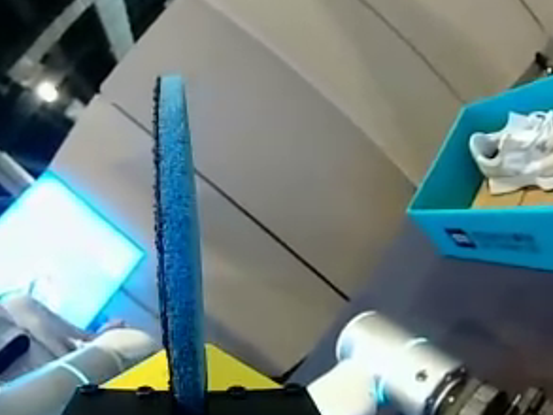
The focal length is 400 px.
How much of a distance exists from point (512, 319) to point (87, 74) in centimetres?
648.3

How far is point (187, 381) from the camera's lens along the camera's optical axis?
0.274 feet

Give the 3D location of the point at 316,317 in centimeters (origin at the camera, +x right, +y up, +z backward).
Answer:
(22.9, -59.3, -210.2)

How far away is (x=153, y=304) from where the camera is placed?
1855mm

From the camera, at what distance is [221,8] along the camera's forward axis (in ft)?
5.589

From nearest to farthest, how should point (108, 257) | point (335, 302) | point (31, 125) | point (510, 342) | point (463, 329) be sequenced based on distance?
point (510, 342) < point (463, 329) < point (108, 257) < point (335, 302) < point (31, 125)

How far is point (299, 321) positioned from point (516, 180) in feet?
5.261

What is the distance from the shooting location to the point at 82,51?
527.0cm

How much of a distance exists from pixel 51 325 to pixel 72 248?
2.748ft

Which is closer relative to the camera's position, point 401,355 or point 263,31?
point 401,355

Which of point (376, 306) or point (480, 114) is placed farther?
point (376, 306)

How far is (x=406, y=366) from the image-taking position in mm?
454

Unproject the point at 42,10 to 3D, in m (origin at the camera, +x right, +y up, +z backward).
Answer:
(-3.171, 2.846, -4.403)

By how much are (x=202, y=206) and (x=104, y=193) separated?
0.507 metres

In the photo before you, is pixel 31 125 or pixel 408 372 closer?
pixel 408 372

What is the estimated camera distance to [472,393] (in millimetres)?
364

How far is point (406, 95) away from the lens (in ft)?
6.807

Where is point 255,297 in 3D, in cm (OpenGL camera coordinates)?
(-9.9, -46.5, -203.4)

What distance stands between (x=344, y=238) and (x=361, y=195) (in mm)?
235

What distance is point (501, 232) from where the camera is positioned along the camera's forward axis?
553 millimetres

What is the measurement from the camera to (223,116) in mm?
1839

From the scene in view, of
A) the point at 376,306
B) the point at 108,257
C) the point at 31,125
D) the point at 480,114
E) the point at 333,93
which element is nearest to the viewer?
the point at 480,114

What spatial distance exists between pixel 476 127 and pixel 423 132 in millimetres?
1331
